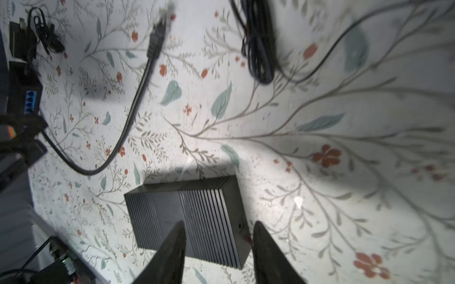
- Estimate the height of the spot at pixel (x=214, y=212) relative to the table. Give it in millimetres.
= 27
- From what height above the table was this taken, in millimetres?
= 131
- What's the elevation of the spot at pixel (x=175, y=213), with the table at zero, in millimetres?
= 25
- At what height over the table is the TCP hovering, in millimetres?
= 57
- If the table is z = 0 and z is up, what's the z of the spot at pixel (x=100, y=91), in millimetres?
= 0
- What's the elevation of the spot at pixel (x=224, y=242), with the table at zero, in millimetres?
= 27
